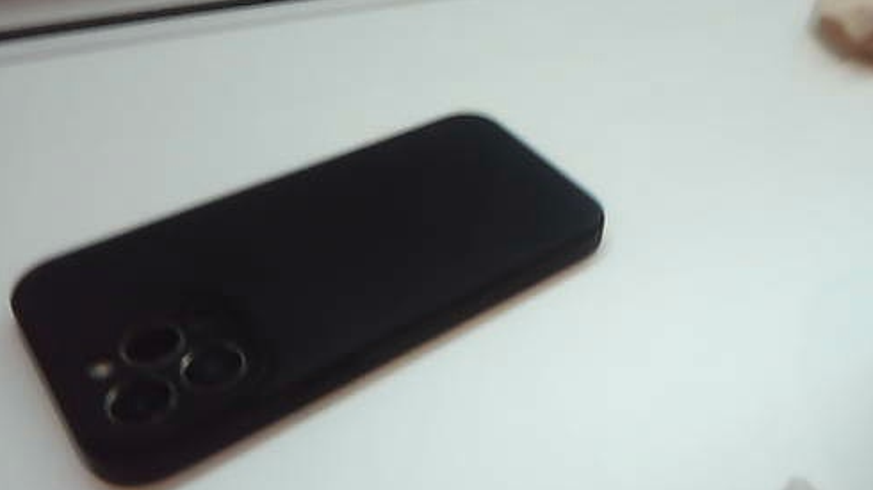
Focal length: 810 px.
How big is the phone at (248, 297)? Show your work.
Real size ≈ 15.8 cm
Endpoints: (55, 395), (534, 155)
Apparent size = √((534 − 55)² + (395 − 155)²) = 536 px
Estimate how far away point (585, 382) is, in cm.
22.5
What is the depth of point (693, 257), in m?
0.268
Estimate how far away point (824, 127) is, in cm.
33.6
